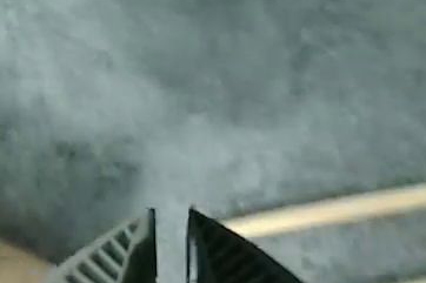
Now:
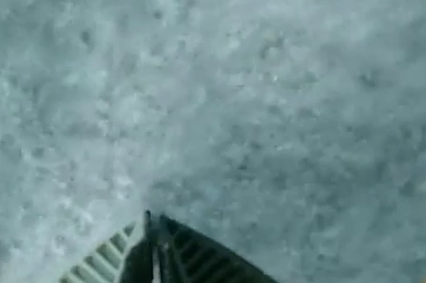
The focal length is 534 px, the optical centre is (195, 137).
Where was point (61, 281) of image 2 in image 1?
on the gripper
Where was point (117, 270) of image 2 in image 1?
on the gripper
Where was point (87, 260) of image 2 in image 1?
on the gripper
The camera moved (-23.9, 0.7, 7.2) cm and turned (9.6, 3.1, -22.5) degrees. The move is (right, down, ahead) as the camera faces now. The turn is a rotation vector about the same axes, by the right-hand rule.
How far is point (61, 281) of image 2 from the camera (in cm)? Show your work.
In image 1: it moves with the camera, so can't triangulate
Estimated depth ≈ 10.1 cm
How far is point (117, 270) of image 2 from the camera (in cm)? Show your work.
In image 1: it moves with the camera, so can't triangulate
Estimated depth ≈ 10.5 cm
